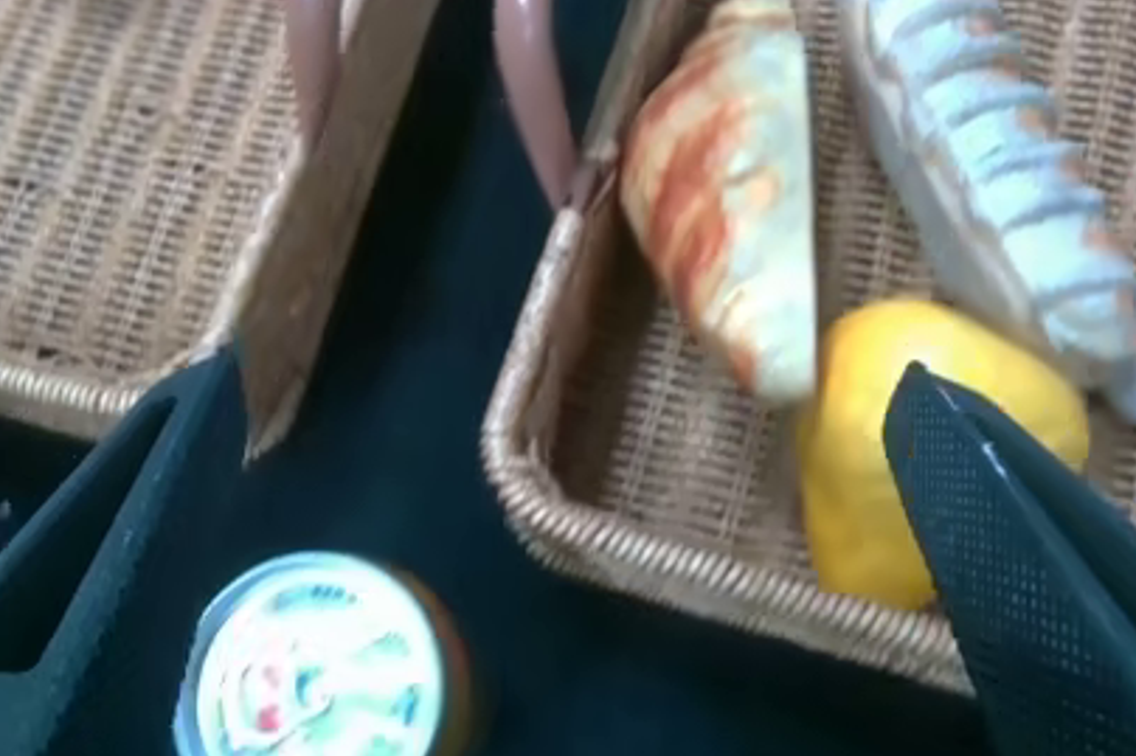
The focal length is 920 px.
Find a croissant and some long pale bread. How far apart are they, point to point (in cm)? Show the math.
Croissant: pixel (735, 186), depth: about 22.9 cm
Long pale bread: pixel (988, 147), depth: about 24.2 cm
Difference across the image: about 7.3 cm
Depth difference = 24.2 - 22.9 = 1.3 cm
Total distance = sqrt(difference across the image^2 + depth difference^2) = sqrt(7.3^2 + 1.3^2) = 7.4 cm
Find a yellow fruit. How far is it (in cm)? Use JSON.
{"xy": [859, 504], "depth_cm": 23.4}
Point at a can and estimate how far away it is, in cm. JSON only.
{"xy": [316, 701], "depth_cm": 19.8}
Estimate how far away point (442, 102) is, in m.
0.339
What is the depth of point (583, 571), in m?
0.280
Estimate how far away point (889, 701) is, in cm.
26.7
